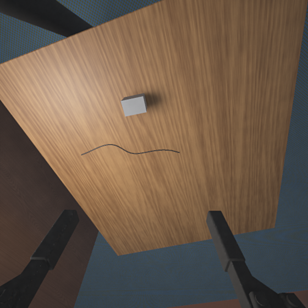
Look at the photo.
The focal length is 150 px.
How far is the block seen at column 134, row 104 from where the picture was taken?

It's roughly 14.2 inches from the lens.

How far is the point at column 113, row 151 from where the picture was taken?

It's roughly 19.0 inches from the lens.

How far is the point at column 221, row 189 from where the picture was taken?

It's roughly 22.2 inches from the lens.

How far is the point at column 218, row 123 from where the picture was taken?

It's roughly 17.4 inches from the lens.

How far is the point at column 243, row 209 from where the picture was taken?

It's roughly 24.3 inches from the lens.

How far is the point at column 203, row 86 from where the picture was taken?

It's roughly 15.4 inches from the lens.

